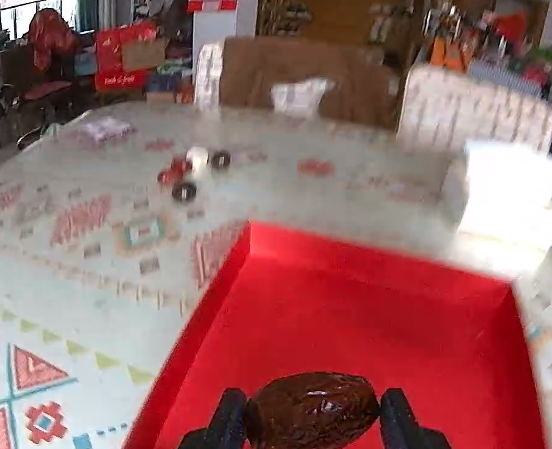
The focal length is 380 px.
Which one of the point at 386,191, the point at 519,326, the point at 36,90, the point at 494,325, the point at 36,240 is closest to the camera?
the point at 519,326

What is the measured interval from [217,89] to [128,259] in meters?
0.679

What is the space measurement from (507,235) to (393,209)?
5.59 inches

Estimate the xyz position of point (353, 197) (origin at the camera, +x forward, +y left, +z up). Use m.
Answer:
(0.438, -0.090, 0.033)

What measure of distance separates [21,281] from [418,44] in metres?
2.790

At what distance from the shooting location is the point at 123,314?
272 mm

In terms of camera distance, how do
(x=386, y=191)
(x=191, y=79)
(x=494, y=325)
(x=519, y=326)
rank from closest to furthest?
(x=519, y=326) < (x=494, y=325) < (x=386, y=191) < (x=191, y=79)

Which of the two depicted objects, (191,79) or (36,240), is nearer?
(36,240)

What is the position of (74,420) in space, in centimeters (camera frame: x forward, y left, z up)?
(19.3, 13.4, -11.7)

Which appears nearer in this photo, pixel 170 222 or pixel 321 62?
pixel 170 222

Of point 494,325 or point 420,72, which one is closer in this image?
point 494,325

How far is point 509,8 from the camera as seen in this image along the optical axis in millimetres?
3356

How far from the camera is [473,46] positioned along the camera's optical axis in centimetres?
236.0

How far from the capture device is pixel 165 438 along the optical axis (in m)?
0.185

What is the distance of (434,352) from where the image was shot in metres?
0.245

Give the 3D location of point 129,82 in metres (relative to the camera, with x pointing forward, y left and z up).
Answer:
(2.386, 1.031, 1.031)

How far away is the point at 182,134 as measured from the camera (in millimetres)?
598

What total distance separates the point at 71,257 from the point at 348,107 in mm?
707

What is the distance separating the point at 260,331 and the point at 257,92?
736 mm

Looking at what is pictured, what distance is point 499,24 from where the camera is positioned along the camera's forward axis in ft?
7.650

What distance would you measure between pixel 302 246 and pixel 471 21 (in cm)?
308.5

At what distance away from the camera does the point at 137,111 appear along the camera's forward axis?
0.730 metres

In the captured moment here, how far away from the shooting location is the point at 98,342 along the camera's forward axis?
0.247m
